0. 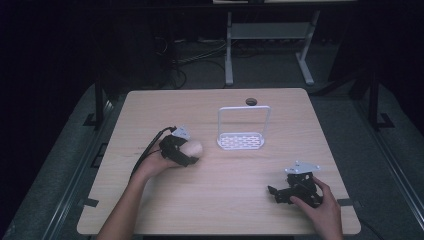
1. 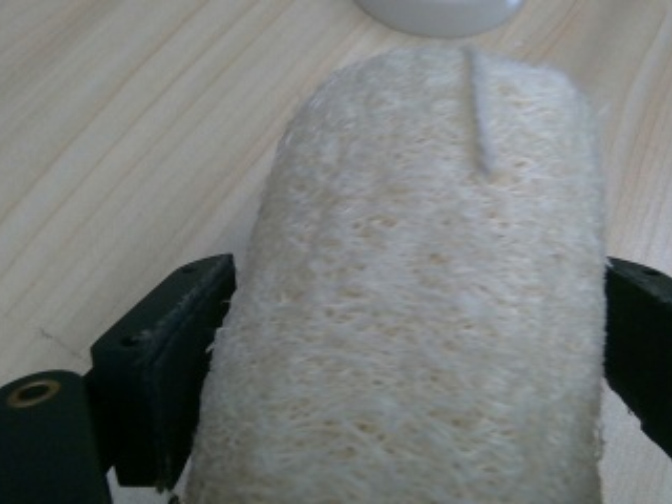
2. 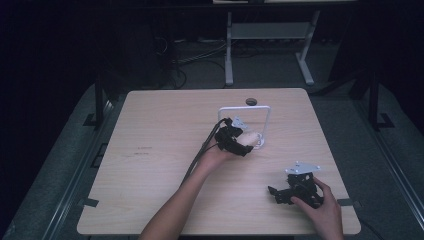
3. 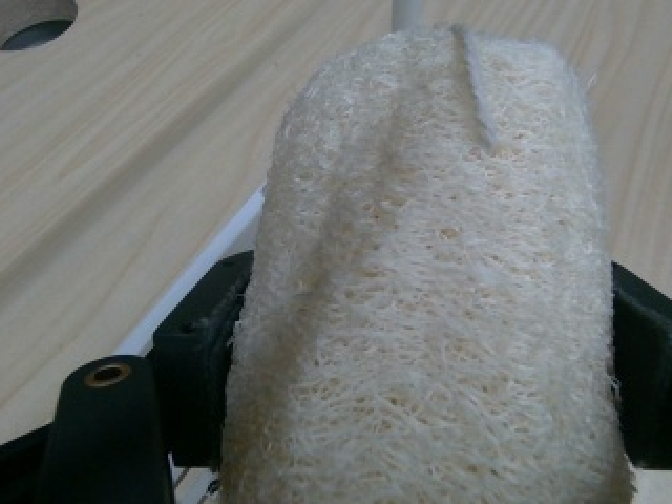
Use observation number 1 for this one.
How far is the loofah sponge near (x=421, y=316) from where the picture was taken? 2.2 inches or so.
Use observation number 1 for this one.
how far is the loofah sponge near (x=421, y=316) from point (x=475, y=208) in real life My estimate is 0.7 inches.
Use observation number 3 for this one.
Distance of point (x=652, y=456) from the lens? Somewhere near 2.6 inches.
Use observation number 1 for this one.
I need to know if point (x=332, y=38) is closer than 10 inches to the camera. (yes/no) yes
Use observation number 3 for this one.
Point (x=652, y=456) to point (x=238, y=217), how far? I get 5.4 inches.
